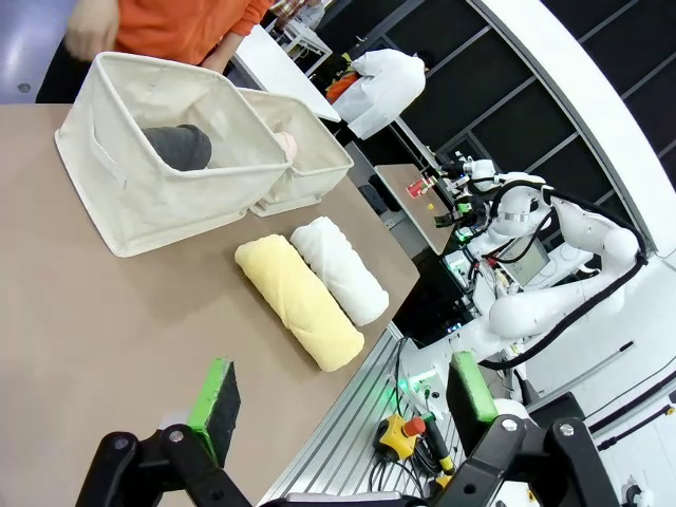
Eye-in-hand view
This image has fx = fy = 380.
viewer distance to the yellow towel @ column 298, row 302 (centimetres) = 52.6
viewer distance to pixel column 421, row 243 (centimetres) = 209.5
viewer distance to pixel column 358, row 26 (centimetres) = 414.1
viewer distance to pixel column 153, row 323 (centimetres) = 39.0
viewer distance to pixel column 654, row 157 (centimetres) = 303.4
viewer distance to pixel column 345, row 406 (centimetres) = 77.5
